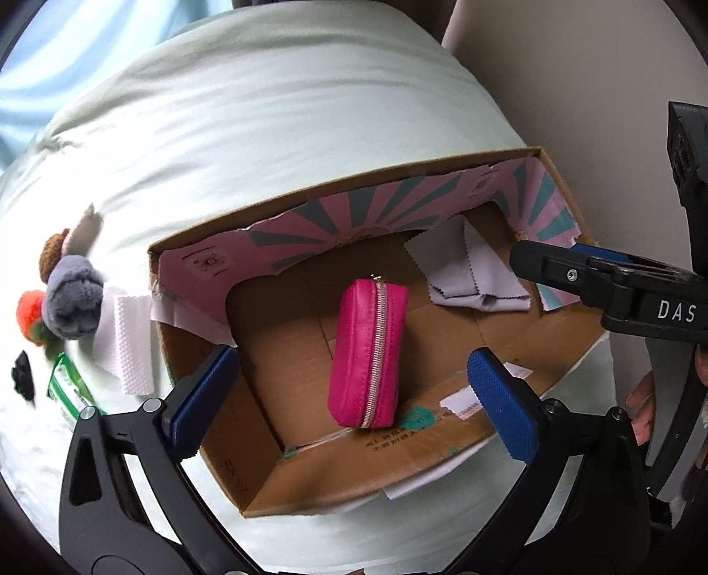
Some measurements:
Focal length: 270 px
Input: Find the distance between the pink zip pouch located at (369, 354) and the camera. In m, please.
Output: 0.156 m
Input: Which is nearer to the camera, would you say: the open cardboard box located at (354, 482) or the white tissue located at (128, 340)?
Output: the open cardboard box
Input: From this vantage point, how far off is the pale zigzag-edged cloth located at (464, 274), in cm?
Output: 23.3 cm
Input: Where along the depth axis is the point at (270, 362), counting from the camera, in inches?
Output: 8.1 in
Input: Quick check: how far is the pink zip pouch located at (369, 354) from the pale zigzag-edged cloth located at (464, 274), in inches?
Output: 5.0 in
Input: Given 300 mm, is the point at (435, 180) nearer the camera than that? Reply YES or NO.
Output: YES
